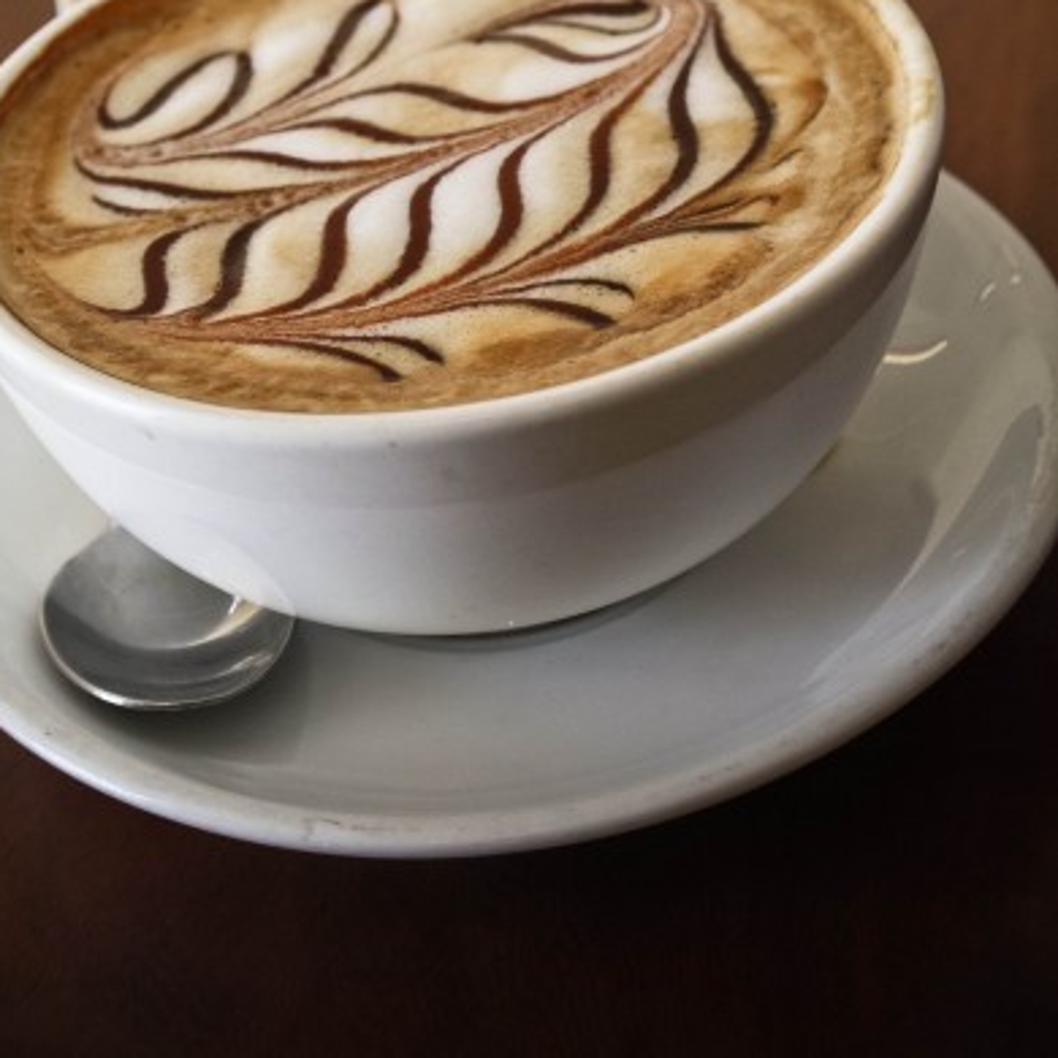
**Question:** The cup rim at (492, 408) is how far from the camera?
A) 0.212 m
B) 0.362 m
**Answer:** B

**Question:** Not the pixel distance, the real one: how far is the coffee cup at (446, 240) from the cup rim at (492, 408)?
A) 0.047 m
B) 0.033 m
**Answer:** A

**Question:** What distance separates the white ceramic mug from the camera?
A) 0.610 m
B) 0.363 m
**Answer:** B

